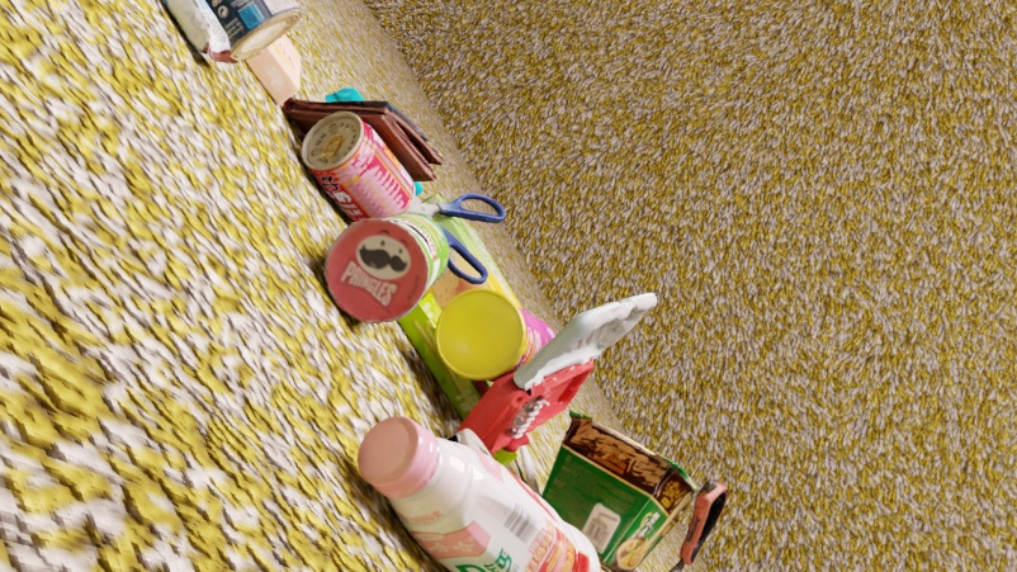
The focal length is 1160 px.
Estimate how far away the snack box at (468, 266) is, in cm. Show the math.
Opposite edges: (446, 202), (482, 391)
Physical span across the line of sight: about 20.5 cm
Span in the image = sqrt((482 - 446)^2 + (391 - 202)^2) = 192 px
Depth = focal length * physical span / span in the image = 1160 * 20.5 / 192 = 123.9 cm
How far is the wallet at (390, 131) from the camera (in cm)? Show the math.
Opposite edges: (285, 101), (441, 161)
Physical span across the line of sight: about 15.2 cm
Span in the image = sqrt((441 - 285)^2 + (161 - 101)^2) = 167 px
Depth = focal length * physical span / span in the image = 1160 * 15.2 / 167 = 105.6 cm
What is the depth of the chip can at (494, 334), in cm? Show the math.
Opposite edges: (519, 308), (454, 373)
Physical span across the line of sight: about 7.9 cm
Span in the image = sqrt((519 - 454)^2 + (373 - 308)^2) = 92 px
Depth = focal length * physical span / span in the image = 1160 * 7.9 / 92 = 99.6 cm
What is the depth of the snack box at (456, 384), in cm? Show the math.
Opposite edges: (415, 307), (512, 460)
Physical span across the line of sight: about 15.8 cm
Span in the image = sqrt((512 - 415)^2 + (460 - 307)^2) = 181 px
Depth = focal length * physical span / span in the image = 1160 * 15.8 / 181 = 101.3 cm
